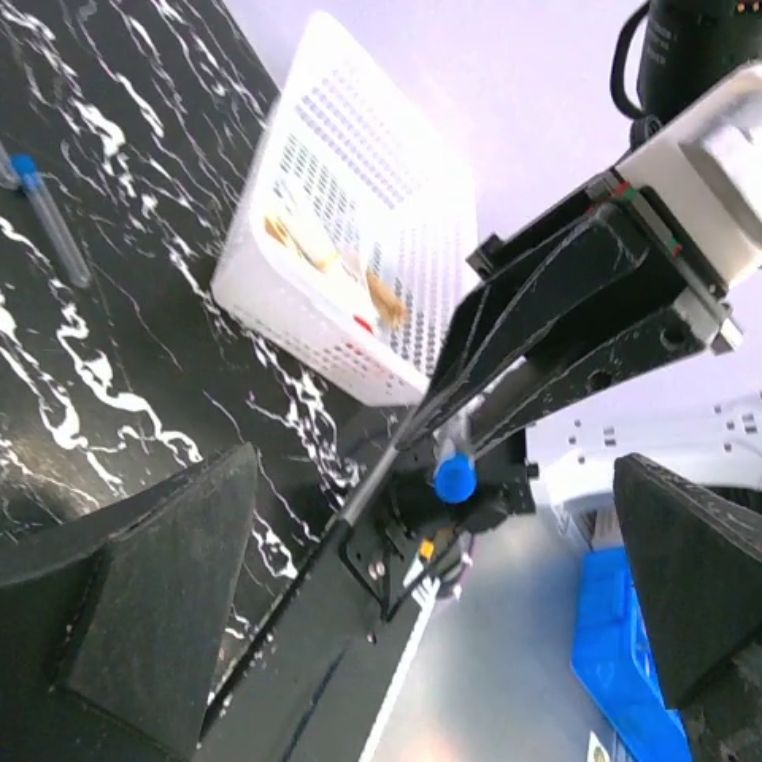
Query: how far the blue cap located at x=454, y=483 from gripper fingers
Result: 5.4 centimeters
